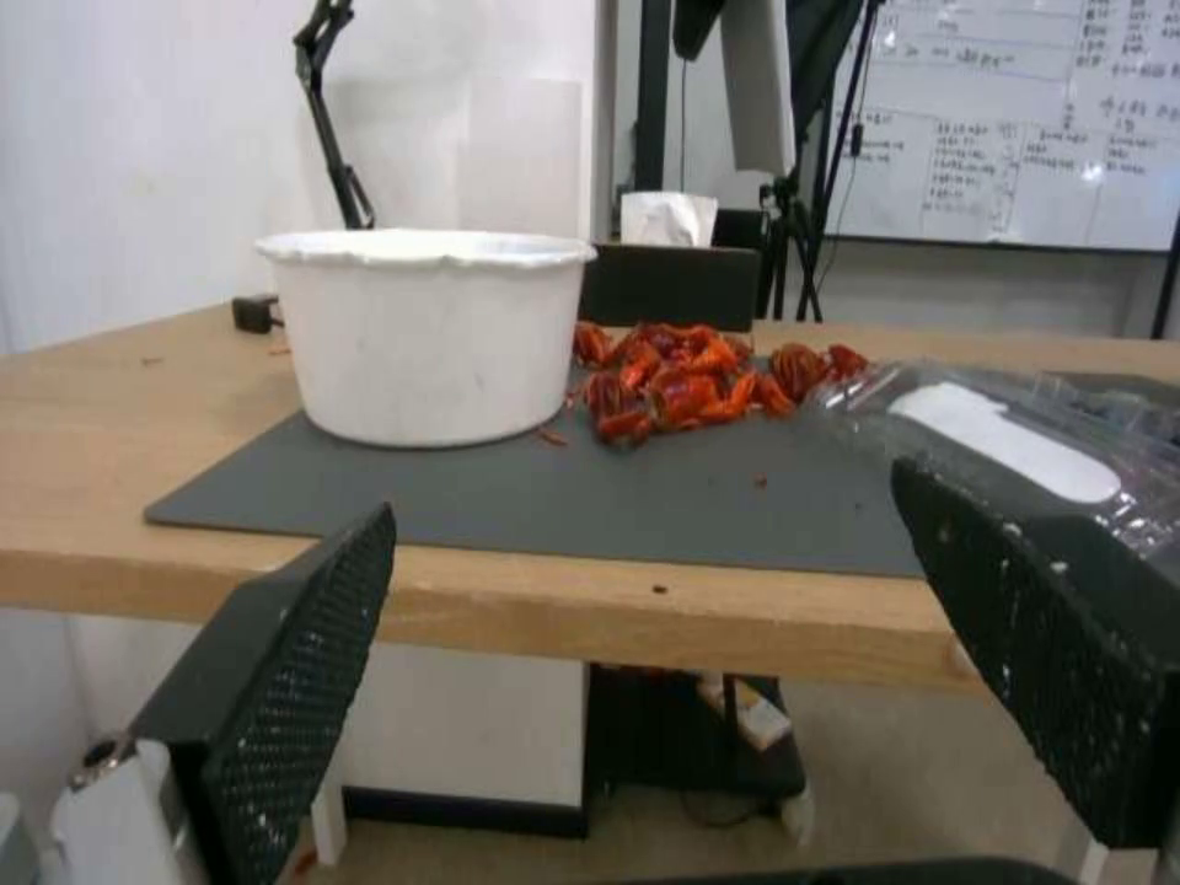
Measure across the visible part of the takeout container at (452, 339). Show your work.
True size ≈ 17.9 cm
Opposite edges: (287, 333), (569, 344)
Apparent size = √((569 − 287)² + (344 − 333)²) = 282 px
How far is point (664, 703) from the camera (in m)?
1.303
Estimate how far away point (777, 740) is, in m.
1.204
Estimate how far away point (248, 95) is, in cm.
84.1
